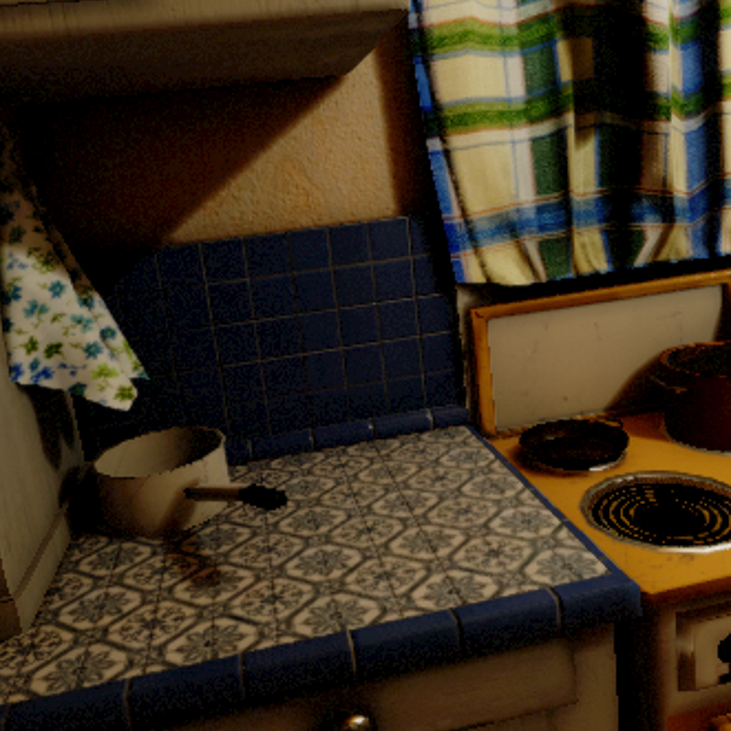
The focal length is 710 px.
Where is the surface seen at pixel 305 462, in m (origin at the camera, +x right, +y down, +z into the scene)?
(-0.12, 0.19, 1.40)

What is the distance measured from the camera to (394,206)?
1.42 m

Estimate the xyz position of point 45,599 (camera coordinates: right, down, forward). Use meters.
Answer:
(-0.46, 0.33, 1.03)

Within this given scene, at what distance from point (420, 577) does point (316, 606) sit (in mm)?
144

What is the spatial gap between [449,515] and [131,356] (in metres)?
0.59

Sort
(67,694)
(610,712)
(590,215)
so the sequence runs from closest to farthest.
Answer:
(67,694), (610,712), (590,215)

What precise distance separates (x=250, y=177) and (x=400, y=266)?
0.35m

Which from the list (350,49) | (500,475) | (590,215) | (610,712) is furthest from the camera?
(590,215)

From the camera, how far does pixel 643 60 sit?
132 centimetres

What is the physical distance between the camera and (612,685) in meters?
0.98

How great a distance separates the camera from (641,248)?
4.68 ft

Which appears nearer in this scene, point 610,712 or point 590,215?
point 610,712

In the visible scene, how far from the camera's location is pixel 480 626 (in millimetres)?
877

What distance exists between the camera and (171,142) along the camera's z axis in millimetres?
1314

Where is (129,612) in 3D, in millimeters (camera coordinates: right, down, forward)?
(-317, 328, 970)

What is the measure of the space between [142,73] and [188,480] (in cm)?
65

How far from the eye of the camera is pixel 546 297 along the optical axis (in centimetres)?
147

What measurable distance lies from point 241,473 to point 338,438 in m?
0.21

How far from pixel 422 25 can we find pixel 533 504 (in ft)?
2.88

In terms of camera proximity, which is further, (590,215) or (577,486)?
(590,215)

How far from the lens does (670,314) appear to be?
60.4 inches

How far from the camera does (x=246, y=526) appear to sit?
1171 millimetres

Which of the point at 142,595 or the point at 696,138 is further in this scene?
the point at 696,138
